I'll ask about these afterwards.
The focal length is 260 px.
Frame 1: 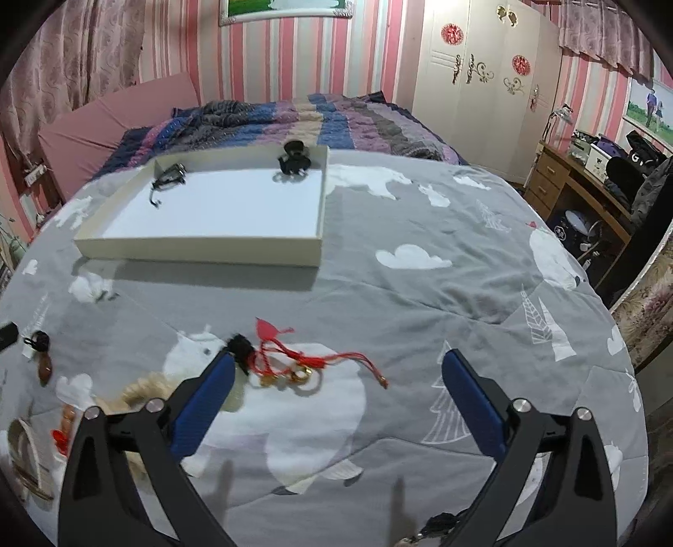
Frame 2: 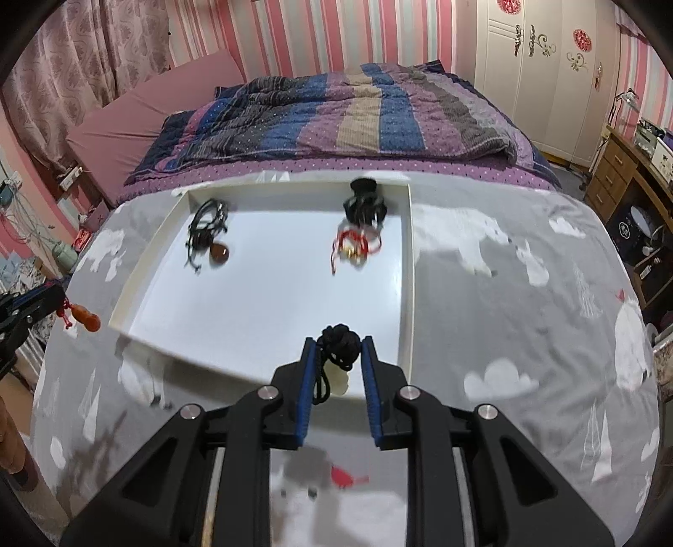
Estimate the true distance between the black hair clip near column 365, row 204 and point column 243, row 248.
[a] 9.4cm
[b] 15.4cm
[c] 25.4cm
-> b
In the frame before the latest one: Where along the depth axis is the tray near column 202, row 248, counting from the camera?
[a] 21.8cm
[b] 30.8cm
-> a
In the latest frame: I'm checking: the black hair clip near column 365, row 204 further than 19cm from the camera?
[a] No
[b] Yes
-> b
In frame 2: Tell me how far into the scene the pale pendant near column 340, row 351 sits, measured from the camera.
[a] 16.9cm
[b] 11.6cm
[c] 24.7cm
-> b
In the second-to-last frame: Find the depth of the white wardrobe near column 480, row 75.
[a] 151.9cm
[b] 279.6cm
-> a
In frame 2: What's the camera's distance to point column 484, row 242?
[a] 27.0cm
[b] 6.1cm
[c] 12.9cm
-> a
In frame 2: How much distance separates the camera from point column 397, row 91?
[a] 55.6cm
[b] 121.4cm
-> b
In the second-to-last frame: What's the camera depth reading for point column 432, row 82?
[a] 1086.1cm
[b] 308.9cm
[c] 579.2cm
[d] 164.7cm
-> d
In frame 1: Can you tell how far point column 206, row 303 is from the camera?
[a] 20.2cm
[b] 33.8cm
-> a
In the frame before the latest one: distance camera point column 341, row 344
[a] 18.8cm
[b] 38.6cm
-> a
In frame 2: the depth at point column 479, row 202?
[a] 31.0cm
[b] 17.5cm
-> a
